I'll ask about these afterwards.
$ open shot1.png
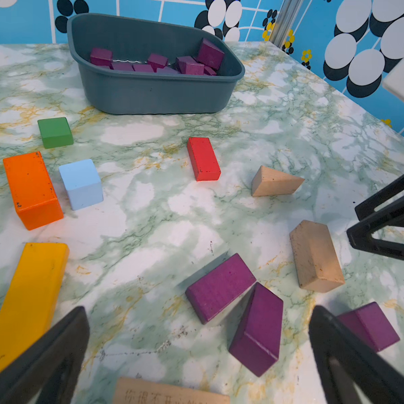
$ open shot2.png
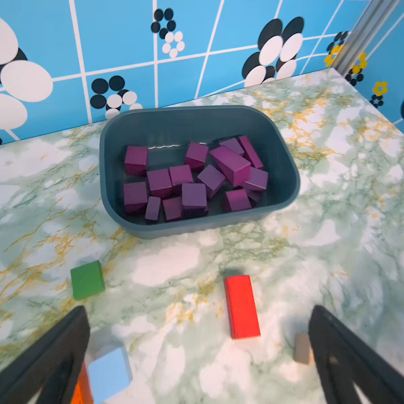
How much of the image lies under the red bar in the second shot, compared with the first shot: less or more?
less
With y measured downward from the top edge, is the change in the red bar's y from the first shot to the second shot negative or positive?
positive
